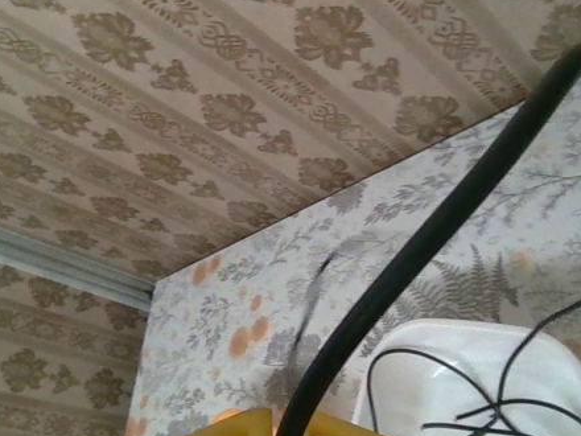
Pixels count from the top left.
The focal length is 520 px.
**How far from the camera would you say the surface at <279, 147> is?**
about 57.3 centimeters

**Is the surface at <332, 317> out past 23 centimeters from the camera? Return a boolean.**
true

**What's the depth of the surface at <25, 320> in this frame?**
about 80.7 centimeters

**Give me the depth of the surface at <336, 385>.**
about 49.2 centimeters

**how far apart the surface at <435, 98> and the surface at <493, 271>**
about 17.3 centimeters

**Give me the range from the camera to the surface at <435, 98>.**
about 49.1 centimeters

